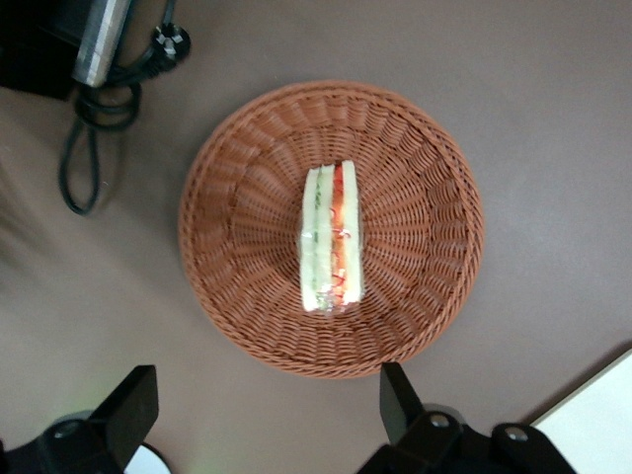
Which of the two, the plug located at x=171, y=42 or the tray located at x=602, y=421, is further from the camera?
The tray
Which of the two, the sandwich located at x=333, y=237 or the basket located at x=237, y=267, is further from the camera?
The basket
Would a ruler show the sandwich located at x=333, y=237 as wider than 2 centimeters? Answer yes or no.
Yes
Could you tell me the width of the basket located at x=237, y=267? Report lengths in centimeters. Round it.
29 centimeters
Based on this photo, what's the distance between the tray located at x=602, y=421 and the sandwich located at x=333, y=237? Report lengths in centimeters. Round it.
40 centimeters
